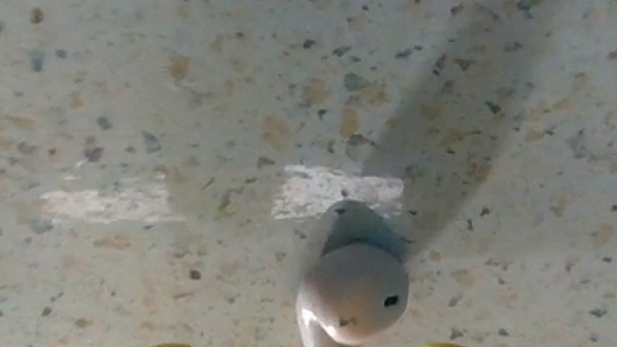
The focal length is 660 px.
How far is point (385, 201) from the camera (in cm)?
10.4
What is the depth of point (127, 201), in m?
0.108
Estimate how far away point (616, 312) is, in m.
0.109
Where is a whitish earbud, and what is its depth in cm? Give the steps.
Pixel: (351, 297)
Opposite edges: (302, 283), (373, 337)
Apparent span = sqrt((373 - 302)^2 + (337 - 283)^2) = 89 px
Actual span: about 1.4 cm
Distance = focal length * actual span / apparent span = 660 * 1.4 / 89 = 10.4 cm
